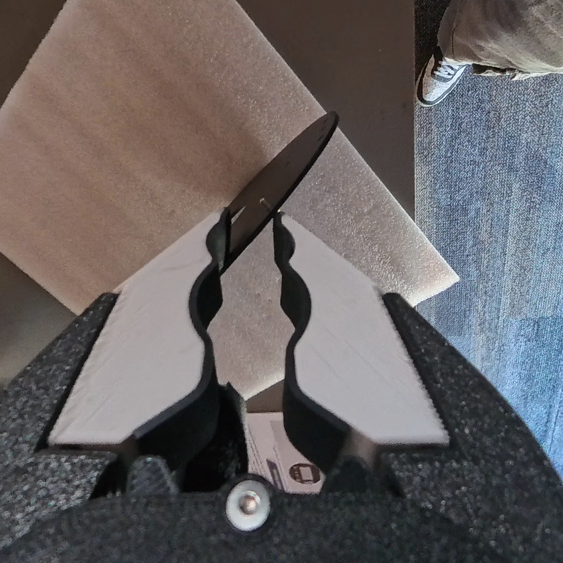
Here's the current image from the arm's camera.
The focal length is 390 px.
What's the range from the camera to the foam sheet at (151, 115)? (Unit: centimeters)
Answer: 25.0 centimeters
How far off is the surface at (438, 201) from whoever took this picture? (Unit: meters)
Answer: 1.365 meters
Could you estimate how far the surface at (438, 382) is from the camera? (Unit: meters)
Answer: 0.077 meters
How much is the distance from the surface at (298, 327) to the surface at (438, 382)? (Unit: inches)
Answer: 1.5 inches
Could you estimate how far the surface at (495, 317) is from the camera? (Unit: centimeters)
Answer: 160.1 centimeters
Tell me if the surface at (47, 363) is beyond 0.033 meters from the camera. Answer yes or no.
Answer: yes
